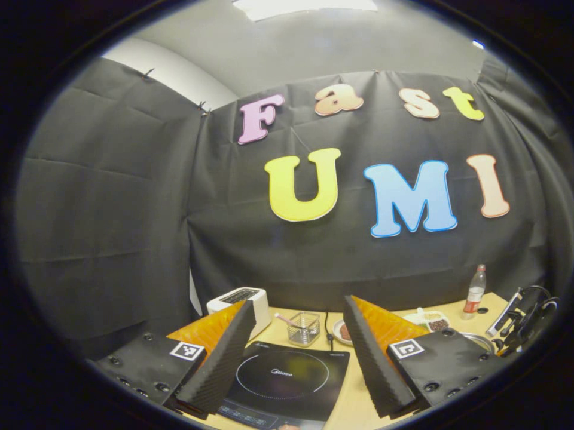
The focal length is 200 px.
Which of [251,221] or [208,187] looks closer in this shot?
[251,221]

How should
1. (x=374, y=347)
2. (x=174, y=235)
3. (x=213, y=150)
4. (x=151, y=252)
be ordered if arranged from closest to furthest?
(x=374, y=347) → (x=151, y=252) → (x=174, y=235) → (x=213, y=150)

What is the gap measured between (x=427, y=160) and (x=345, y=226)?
486 mm

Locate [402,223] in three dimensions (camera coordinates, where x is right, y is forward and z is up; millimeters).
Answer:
(439, 637, -37)

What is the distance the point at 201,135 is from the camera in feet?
3.742

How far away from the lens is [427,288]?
0.545m

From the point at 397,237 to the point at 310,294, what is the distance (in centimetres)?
44.8

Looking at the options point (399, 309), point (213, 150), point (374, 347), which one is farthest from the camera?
point (213, 150)

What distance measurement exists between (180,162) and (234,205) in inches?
20.05

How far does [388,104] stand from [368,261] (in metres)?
0.840

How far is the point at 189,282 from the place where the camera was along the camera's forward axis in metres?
0.928

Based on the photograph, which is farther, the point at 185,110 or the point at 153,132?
the point at 185,110

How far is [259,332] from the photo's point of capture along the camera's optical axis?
1.823 ft

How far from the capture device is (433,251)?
0.565 m

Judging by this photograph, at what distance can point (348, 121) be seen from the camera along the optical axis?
30.09 inches

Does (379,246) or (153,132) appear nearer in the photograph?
(379,246)

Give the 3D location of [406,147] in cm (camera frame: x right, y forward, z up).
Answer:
(50.3, 65.1, 33.2)

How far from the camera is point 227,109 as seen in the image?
1.121 metres

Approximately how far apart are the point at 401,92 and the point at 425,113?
19.3cm

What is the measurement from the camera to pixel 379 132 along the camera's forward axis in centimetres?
70.2

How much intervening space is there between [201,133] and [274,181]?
78.2 cm

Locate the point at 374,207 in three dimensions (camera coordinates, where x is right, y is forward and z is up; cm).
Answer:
(34.0, 68.8, 3.4)

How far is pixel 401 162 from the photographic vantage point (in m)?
0.657
